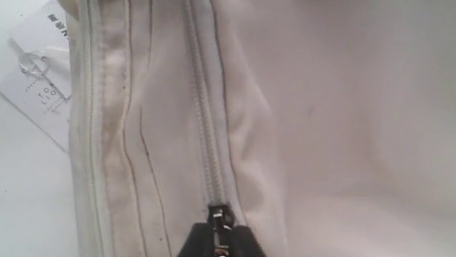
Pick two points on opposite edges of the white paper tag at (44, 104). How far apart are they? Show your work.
Physical span ≈ 3.0 cm
Edge pixels: (31, 120), (57, 91)
Span in pixels = √((57 - 31)² + (120 - 91)²) = 39 px
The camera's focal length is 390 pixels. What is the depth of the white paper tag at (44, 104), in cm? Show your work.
Depth = focal length · physical span / span in pixels = 390 · 3.0 / 39 = 30.0 cm
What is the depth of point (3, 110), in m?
0.308
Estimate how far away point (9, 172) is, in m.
0.303
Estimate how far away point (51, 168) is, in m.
0.308
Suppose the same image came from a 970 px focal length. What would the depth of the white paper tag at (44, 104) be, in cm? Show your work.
Depth = focal length · physical span / span in pixels = 970 · 3.0 / 39 = 74.6 cm
